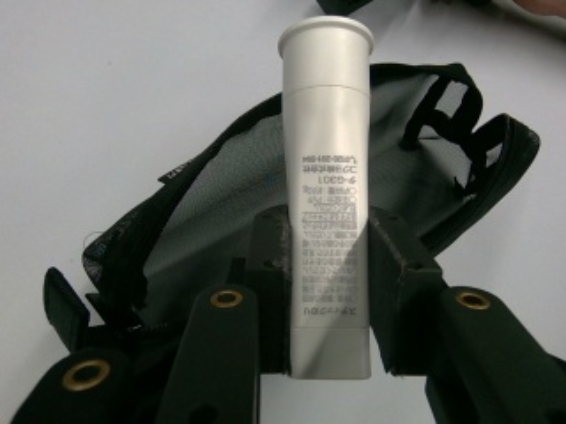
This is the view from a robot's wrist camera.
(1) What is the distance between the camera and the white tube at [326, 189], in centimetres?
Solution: 9.7 centimetres
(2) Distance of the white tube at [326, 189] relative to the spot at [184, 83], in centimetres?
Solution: 18.5 centimetres
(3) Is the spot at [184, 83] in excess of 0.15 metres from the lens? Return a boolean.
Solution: true
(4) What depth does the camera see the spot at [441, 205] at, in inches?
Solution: 9.0 inches
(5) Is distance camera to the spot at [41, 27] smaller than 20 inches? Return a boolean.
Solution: true
